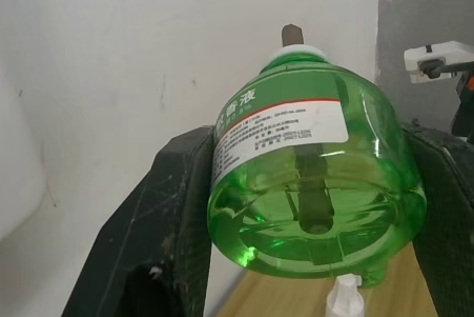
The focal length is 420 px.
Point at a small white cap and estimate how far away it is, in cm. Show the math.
Position in the image: (344, 313)
Endpoints: (326, 304), (364, 304)
Span in pixels = 364 - 326 = 38 px
Actual span ≈ 2.6 cm
Depth = focal length * actual span / span in pixels = 420 * 2.6 / 38 = 28.7 cm
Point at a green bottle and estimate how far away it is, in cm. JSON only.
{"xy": [316, 197], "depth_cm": 7.3}
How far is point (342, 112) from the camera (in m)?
0.075
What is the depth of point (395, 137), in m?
0.078
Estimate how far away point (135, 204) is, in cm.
6.7
